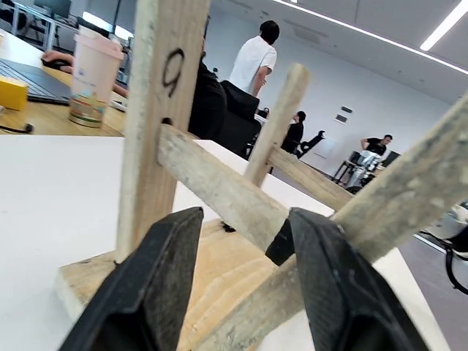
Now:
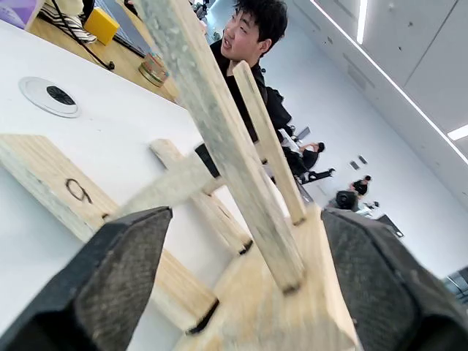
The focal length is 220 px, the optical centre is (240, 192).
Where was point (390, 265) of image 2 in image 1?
on the gripper
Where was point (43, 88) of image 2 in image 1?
out of view
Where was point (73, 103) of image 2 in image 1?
out of view
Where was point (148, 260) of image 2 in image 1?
on the gripper
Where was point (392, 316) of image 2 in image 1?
on the gripper
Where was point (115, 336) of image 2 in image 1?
on the gripper
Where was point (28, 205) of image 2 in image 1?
out of view
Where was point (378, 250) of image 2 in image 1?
on the gripper
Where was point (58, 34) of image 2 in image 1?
out of view
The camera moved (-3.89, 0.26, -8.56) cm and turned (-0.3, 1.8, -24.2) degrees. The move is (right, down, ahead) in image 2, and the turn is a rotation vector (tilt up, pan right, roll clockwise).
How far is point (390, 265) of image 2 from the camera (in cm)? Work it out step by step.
In image 1: it moves with the camera, so can't triangulate
Depth by eye ≈ 5.6 cm
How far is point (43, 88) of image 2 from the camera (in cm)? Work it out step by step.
In image 1: out of view, so can't triangulate
Depth by eye ≈ 25.0 cm
